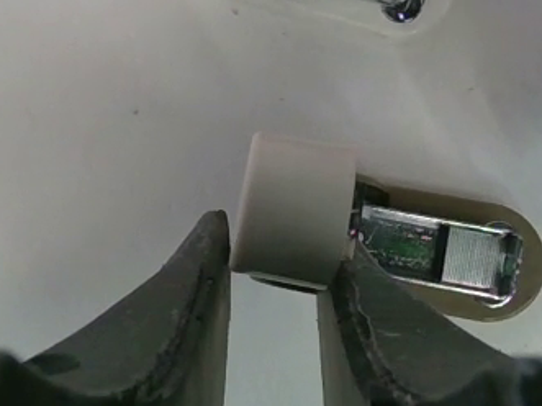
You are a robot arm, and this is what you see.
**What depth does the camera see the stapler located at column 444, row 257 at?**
Approx. 17.1 cm

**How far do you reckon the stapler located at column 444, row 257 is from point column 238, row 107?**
Approx. 6.4 cm

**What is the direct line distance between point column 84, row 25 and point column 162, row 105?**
Approx. 3.2 cm

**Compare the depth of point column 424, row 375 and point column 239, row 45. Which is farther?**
Point column 239, row 45

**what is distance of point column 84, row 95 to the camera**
Approx. 19.0 cm

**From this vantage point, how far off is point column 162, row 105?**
Approx. 18.6 cm

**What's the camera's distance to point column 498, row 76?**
Approx. 17.2 cm

